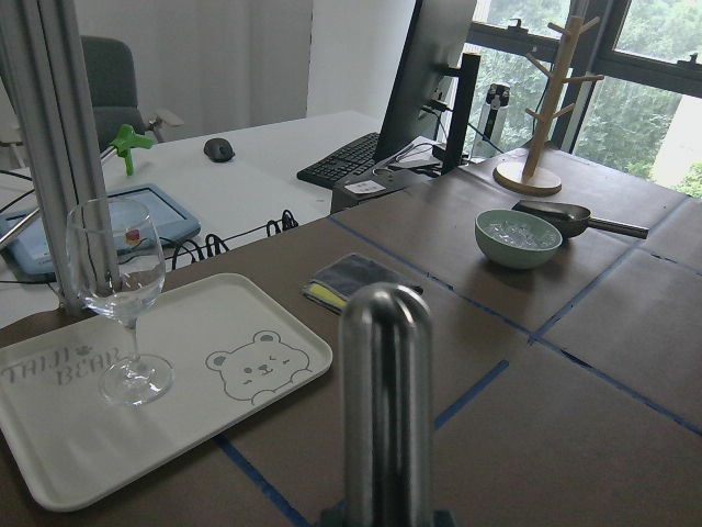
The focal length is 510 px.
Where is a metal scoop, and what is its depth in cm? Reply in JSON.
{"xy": [572, 220], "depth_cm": 78.3}
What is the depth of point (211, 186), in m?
0.950
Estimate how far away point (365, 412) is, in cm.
11.0
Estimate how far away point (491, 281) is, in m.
0.689
